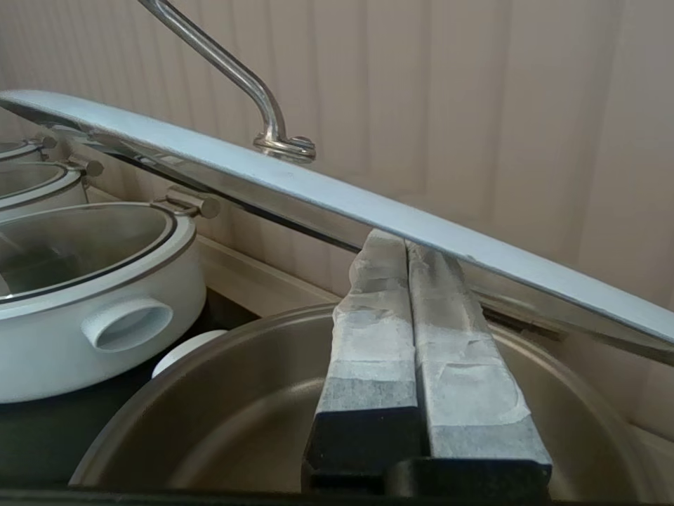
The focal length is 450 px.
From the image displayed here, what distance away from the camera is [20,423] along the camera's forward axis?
454 millimetres

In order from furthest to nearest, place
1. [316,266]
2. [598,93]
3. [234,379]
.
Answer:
1. [316,266]
2. [234,379]
3. [598,93]

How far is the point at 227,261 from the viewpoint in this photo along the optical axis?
738mm

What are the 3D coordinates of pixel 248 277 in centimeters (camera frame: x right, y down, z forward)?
(-13.2, 3.6, 68.9)

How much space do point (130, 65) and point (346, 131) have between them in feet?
1.65

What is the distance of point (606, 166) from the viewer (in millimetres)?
314

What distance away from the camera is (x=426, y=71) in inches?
15.49

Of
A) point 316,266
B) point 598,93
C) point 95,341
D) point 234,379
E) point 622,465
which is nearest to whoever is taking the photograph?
point 622,465

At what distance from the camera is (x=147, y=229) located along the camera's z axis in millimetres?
638

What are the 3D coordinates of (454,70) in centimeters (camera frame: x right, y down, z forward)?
(10.0, -15.4, 37.4)

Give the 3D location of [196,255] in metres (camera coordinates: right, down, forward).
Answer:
(-0.181, 0.003, 0.600)

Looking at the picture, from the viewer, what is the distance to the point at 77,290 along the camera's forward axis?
0.45 metres

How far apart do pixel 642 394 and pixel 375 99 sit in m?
0.35

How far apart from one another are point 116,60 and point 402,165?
0.63 meters

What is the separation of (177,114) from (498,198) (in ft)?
1.81

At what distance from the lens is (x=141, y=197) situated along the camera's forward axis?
0.94 m

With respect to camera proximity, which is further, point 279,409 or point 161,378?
point 279,409

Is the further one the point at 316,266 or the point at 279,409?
the point at 316,266

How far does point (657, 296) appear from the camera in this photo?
31.6cm

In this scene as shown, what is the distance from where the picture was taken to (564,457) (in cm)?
29.6

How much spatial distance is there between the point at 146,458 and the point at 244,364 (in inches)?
3.76

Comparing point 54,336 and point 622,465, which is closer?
point 622,465

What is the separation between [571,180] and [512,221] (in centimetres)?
6.3
